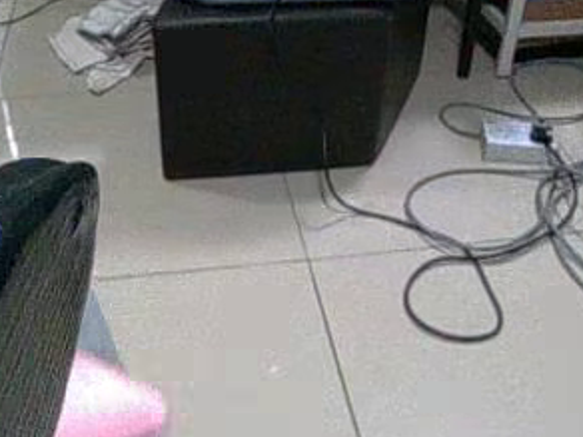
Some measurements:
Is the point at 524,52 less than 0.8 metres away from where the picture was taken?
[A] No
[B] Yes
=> [A]
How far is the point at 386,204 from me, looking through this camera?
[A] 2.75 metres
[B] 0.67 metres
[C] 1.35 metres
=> [C]
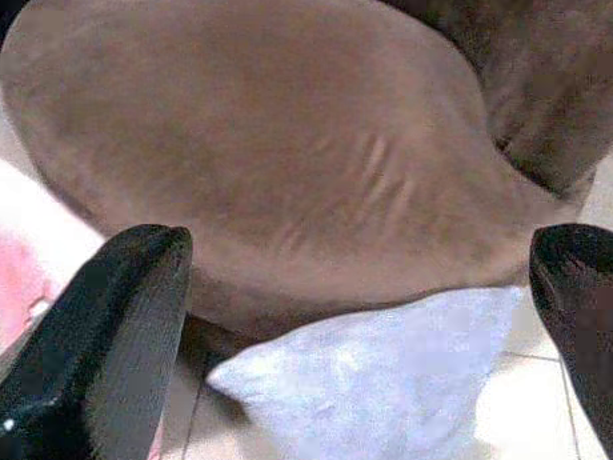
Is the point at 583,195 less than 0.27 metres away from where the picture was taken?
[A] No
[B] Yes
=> [A]
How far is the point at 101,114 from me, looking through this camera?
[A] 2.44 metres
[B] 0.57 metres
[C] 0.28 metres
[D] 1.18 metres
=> [B]
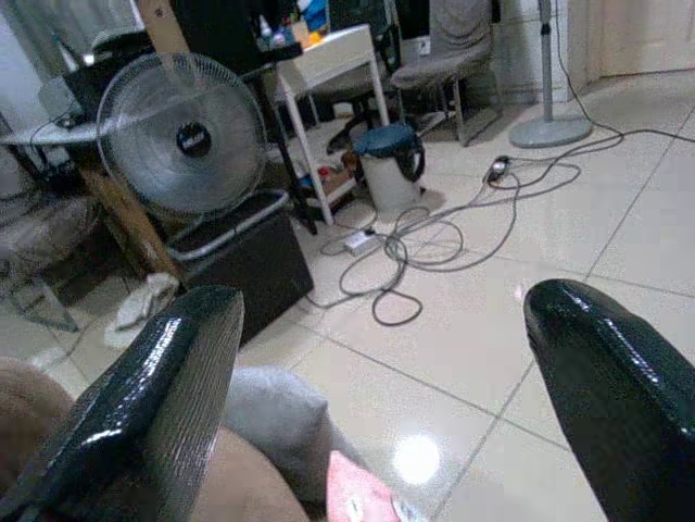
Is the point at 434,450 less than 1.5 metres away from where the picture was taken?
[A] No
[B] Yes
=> [B]
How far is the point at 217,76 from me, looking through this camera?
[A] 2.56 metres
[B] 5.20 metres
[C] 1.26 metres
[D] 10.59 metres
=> [C]
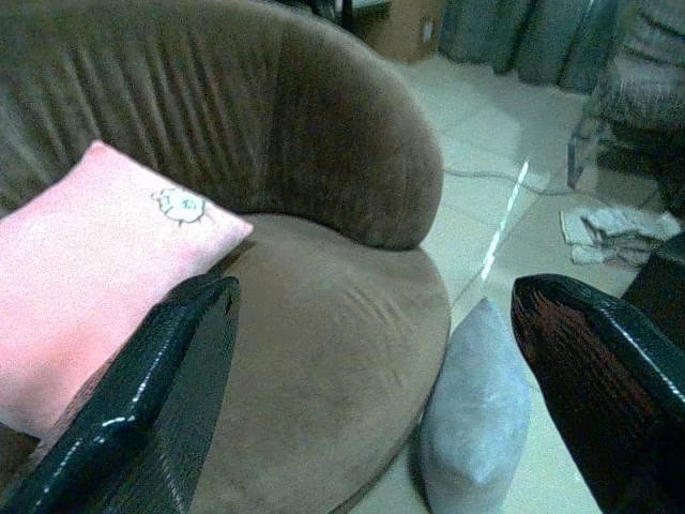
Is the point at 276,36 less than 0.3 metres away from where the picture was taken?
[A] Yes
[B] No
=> [B]
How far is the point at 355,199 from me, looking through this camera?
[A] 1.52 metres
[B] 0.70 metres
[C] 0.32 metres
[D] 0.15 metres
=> [B]
